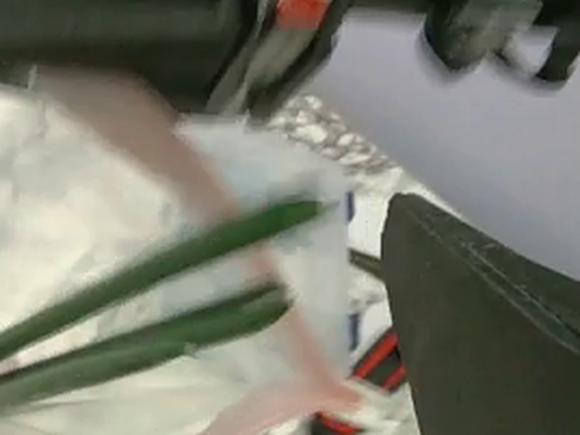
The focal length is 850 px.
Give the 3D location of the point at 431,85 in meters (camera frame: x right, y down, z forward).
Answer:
(0.127, -0.121, 0.784)

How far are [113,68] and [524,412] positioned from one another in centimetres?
9.2

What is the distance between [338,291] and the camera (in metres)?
0.632

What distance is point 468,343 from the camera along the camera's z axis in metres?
0.113

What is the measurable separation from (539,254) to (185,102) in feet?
2.260

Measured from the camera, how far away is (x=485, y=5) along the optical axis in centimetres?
17.9

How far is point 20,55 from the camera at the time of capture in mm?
145

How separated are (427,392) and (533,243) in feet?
2.328

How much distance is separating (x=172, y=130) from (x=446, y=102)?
648mm

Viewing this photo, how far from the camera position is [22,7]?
0.144 m

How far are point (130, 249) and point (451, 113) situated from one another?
336 millimetres

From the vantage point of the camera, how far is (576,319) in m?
0.097

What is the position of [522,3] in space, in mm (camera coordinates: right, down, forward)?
(48, -45, 180)

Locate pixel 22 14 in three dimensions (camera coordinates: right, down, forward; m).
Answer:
(-0.047, -0.036, 0.143)

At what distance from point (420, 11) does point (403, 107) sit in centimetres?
63.3

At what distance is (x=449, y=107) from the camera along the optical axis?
2.579 ft

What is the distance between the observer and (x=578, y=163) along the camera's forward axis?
29.74 inches

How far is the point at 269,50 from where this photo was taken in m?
0.147
